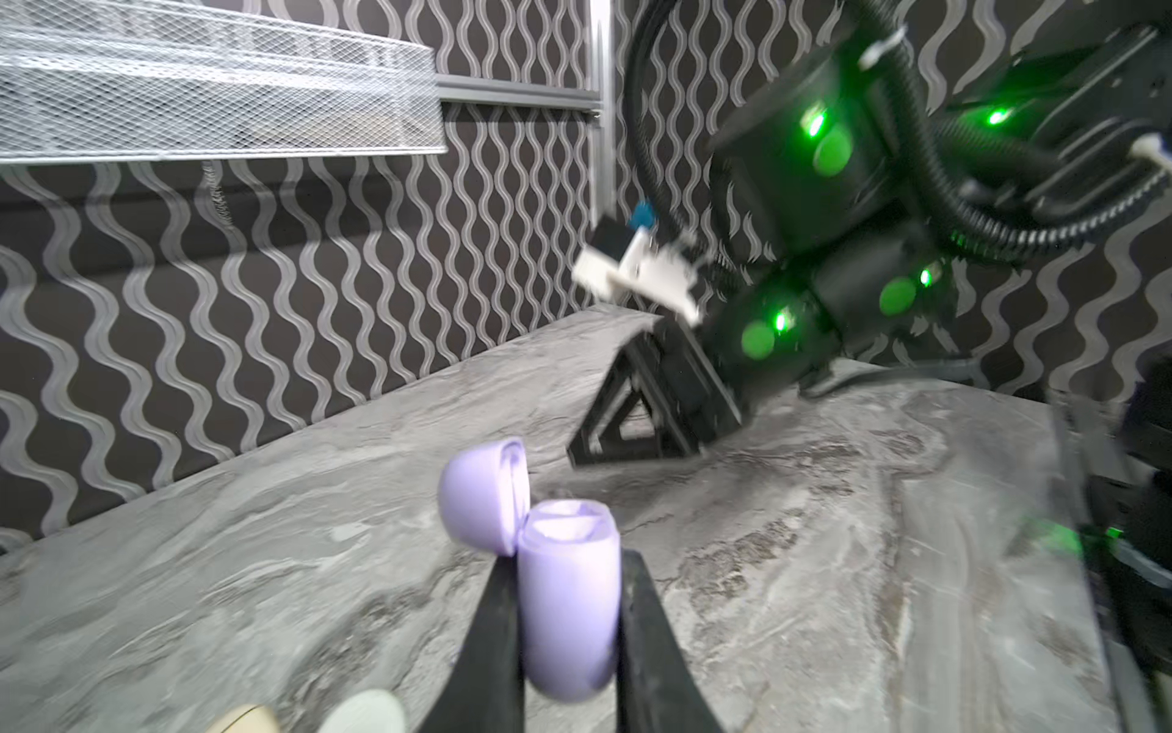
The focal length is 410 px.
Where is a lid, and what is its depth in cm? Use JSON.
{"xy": [486, 495], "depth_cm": 8.2}
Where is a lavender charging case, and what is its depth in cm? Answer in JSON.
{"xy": [568, 609], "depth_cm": 7.1}
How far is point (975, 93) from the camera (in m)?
0.207
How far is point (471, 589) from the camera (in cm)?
32.0
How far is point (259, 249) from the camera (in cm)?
50.5
